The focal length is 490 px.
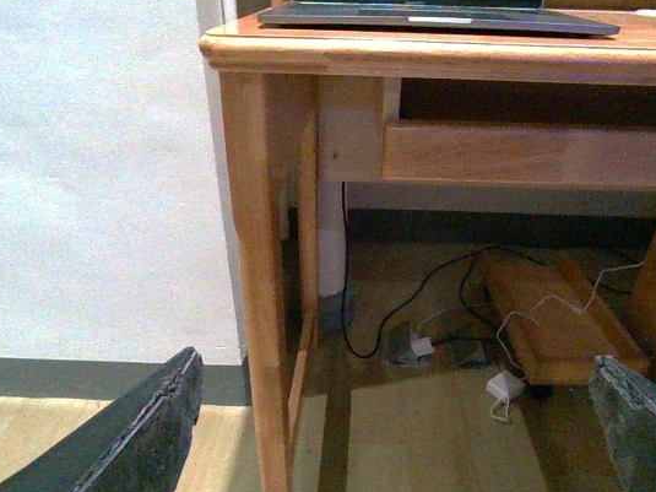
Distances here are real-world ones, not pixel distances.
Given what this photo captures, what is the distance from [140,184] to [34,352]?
44.2 centimetres

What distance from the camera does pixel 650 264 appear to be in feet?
3.457

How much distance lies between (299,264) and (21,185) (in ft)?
1.715

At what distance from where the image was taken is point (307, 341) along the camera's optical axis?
1.037 meters

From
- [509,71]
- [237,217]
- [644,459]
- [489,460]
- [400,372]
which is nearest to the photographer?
[644,459]

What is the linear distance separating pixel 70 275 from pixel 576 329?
1.035m

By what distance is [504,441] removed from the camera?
909mm

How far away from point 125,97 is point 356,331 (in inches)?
29.05

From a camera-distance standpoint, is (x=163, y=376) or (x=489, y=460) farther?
(x=489, y=460)

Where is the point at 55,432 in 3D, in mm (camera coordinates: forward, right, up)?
(925, -512, -351)

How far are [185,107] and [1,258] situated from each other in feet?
1.402

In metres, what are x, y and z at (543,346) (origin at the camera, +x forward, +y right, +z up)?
(1.018, 0.464, -0.216)

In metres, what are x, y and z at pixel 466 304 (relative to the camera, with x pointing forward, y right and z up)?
(1.296, 0.374, -0.159)

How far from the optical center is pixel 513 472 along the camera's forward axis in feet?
2.781

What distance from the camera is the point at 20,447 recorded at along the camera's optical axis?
2.940 feet

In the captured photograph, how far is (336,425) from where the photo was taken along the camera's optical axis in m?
0.944

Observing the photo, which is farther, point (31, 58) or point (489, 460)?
point (489, 460)

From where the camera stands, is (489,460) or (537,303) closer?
(489,460)

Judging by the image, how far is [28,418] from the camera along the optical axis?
0.950 m

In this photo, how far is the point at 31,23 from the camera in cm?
64.7

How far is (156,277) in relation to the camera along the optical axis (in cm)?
83.2

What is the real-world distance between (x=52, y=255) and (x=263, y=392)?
0.477 m

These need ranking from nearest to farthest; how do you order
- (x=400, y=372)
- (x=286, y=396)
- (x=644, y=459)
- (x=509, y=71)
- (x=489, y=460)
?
(x=644, y=459) < (x=509, y=71) < (x=286, y=396) < (x=489, y=460) < (x=400, y=372)
